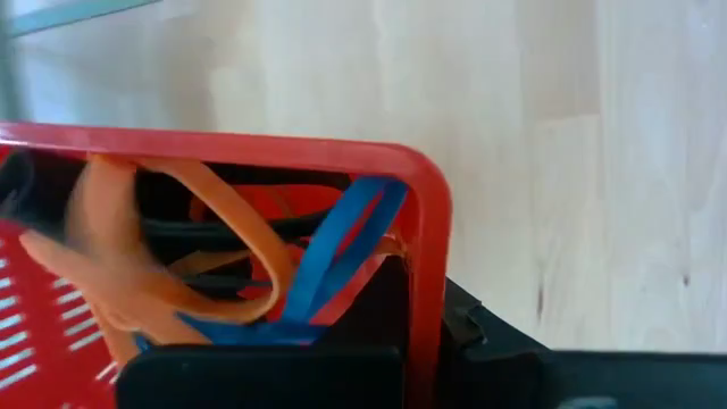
the spot at (501, 286) range from camera: 261 mm
depth at the spot at (61, 268): 113 mm
depth order the spot at (180, 236) vs the spot at (641, 35) - farther: the spot at (641, 35)
the spot at (705, 274) distance from viewpoint: 231 mm
further back: the spot at (217, 102) or the spot at (401, 33): the spot at (217, 102)
the spot at (641, 35) → the spot at (705, 274) length: 156 mm
